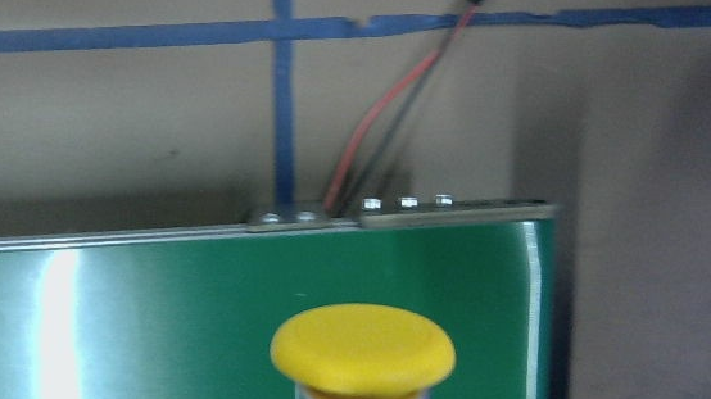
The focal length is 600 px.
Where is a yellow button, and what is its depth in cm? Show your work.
Position in the image: (367, 356)
Edge pixels: (272, 356), (454, 356)
Apparent size = 454 - 272 = 182 px
Real size ~ 4.3 cm
Depth = focal length * real size / apparent size = 600 * 4.3 / 182 = 14.2 cm
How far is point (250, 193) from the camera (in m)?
0.31
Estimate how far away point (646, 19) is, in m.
0.29
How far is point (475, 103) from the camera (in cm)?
29.7
